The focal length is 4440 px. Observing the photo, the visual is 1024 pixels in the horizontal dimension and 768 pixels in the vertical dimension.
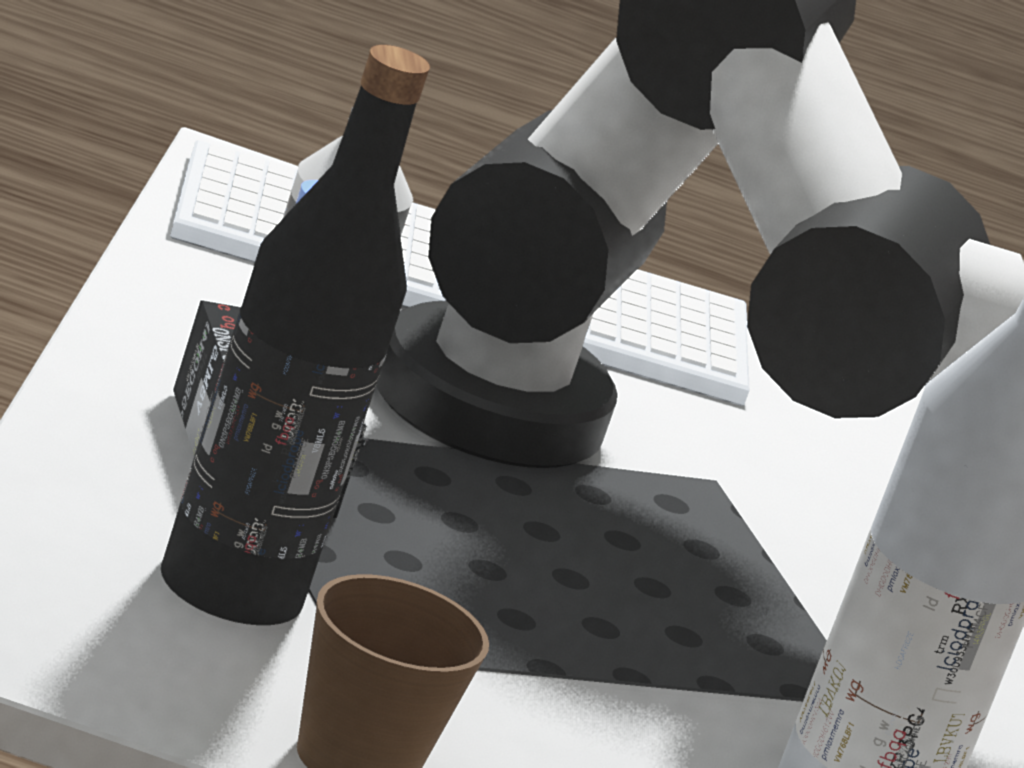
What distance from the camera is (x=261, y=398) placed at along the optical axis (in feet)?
7.181

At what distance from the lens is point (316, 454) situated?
7.223ft

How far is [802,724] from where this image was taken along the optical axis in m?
2.222

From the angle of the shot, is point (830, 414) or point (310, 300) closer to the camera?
point (310, 300)

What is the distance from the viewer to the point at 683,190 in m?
5.224

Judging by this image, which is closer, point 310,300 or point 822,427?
point 310,300

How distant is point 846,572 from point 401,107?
495 millimetres

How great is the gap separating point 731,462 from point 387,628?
47.5cm

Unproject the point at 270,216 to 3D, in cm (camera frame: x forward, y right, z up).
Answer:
(266.1, -14.5, 10.0)

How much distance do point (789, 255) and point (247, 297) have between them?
11.40 inches

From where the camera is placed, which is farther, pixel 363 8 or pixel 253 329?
pixel 363 8

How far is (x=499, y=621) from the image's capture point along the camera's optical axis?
2.320 m

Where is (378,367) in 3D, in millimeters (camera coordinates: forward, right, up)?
(2203, -66, 8)

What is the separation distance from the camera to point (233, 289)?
2593 mm

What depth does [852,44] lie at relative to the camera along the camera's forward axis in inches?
231.32

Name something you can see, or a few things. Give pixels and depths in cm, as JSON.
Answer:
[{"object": "cup", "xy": [384, 672], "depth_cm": 208.2}]

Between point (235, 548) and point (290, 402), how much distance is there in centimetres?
8.6

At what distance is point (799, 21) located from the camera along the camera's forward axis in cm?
235.3
